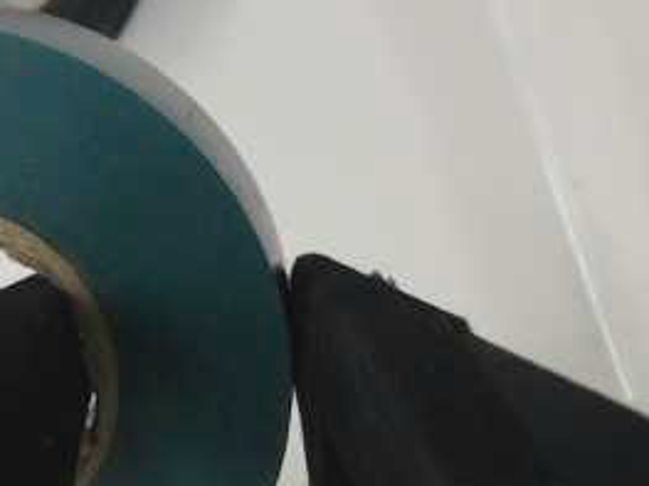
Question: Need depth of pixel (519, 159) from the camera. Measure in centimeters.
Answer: 34.0cm.

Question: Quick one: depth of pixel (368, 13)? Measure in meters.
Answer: 0.335m.

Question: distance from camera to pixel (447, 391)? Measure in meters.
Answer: 0.111m.

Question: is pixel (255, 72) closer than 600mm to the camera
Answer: Yes.

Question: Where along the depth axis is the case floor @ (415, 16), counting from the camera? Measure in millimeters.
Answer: 336mm.

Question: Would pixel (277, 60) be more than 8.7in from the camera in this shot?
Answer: Yes.

